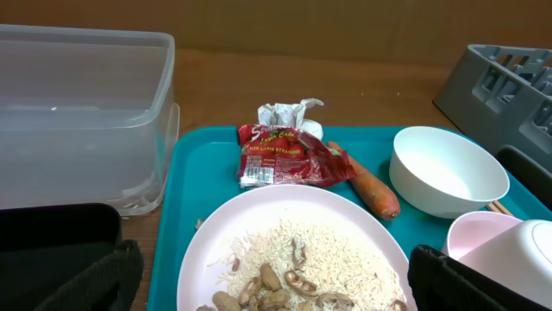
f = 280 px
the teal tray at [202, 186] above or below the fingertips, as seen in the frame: above
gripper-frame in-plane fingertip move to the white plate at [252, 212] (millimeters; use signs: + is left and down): [23, 91]
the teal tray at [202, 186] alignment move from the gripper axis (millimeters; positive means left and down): [80, 88]
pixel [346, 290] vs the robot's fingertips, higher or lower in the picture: lower
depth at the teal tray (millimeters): 299
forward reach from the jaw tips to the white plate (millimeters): 143
